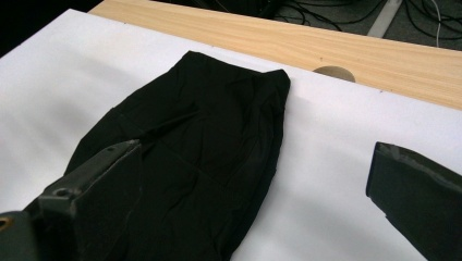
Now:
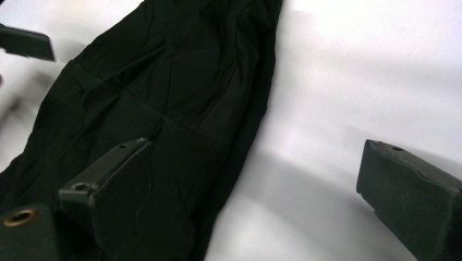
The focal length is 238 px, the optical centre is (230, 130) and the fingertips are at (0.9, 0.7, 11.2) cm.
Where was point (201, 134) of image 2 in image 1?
[230, 188]
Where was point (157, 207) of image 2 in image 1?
[187, 240]
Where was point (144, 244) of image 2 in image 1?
out of view
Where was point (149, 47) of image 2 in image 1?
[182, 106]
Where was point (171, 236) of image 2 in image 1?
out of view
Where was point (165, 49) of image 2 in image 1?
[198, 114]
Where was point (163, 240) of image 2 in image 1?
out of view
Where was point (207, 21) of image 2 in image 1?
[231, 94]
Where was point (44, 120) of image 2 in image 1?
[82, 155]
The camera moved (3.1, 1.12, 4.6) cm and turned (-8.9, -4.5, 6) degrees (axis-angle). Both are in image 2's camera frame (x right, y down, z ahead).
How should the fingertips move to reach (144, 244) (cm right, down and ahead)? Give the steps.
In image 1: out of view, so can't triangulate
Estimated depth ≈ 10.7 cm
Right of the camera = (x - centre x) · depth / focal length = (144 - 230) · 10.7 / 238 = -3.9 cm
Down from the camera = (y - centre y) · depth / focal length = (244 - 130) · 10.7 / 238 = 5.1 cm
Offset = (right, down, depth) - fingertips = (-3.9, 5.1, 10.7) - (0.9, 0.7, 11.2) = (-4.8, 4.4, -0.5) cm
Is that point where the fingertips would close? no
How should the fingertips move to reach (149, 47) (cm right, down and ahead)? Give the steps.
In image 1: (182, 106)
Lens distortion: small
Corrected for the turn = (182, 106) rotated by (8.9, 4.5, -6) degrees = (196, 73)
Parallax in x = 196 - 149 = 47 px
Pixels from centre = 196 - 230 = -34 px
Depth = (focal length · move right - pixels from centre · move ahead) / parallax = (238 · 3.1 - (-34) · 4.6) / 47 = (737.8 - (-156.4)) / 47 = 894.2 / 47 = 19.0 cm
Right of the camera = (x - centre x) · depth / focal length = (149 - 230) · 19.0 / 238 = -6.5 cm
Down from the camera = (y - centre y) · depth / focal length = (47 - 130) · 19.0 / 238 = -6.6 cm
Offset = (right, down, depth) - fingertips = (-6.5, -6.6, 19.0) - (0.9, 0.7, 11.2) = (-7.4, -7.3, 7.8) cm
Is that point where the fingertips would close? no
